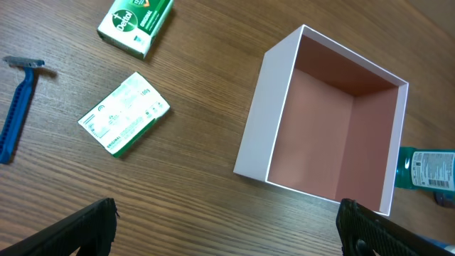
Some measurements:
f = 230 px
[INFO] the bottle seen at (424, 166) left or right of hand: right
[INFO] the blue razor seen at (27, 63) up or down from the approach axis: up
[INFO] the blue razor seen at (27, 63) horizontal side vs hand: left
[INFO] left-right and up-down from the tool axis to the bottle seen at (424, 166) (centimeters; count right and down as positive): [32.2, 14.8]
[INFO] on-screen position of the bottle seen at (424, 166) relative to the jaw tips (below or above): above
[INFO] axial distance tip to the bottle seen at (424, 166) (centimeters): 24.0
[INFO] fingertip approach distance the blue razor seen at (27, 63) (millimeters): 169
